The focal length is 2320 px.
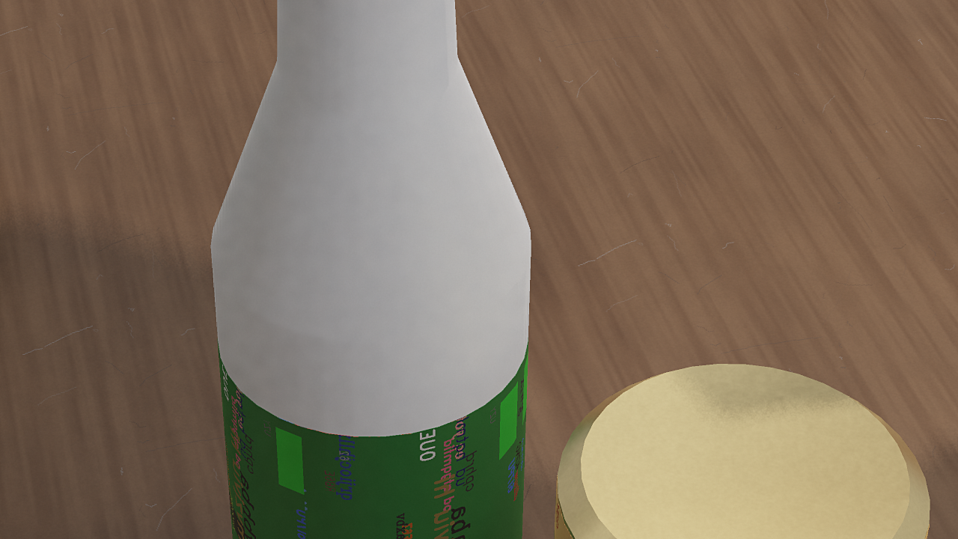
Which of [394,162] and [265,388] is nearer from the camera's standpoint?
[394,162]

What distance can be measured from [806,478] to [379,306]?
3.19 inches

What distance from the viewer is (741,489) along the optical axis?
1.329 ft

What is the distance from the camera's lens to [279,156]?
1.334ft

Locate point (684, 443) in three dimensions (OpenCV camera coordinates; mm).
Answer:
(37, 31, 414)

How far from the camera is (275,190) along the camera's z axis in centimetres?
40.9

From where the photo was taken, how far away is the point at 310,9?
38.9 centimetres

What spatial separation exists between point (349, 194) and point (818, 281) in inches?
10.70

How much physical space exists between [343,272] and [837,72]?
14.00 inches

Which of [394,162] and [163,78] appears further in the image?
[163,78]

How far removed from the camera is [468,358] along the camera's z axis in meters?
0.422

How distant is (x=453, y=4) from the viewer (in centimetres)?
40.0

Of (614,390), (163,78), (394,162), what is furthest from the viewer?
(163,78)

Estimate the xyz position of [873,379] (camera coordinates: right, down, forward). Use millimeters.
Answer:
(105, 29, 614)

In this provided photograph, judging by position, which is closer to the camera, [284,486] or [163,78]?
[284,486]

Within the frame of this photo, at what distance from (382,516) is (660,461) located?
0.059 metres

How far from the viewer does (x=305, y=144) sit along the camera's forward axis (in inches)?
15.83

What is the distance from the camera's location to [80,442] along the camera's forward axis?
0.591 meters

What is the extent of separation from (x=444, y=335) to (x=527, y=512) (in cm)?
16.7

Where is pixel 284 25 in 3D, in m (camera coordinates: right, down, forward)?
(-0.033, -0.042, 0.397)

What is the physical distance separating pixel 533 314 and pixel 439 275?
22.5 centimetres

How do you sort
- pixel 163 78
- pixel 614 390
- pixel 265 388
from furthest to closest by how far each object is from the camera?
pixel 163 78 > pixel 614 390 > pixel 265 388

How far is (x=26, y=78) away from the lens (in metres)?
0.721
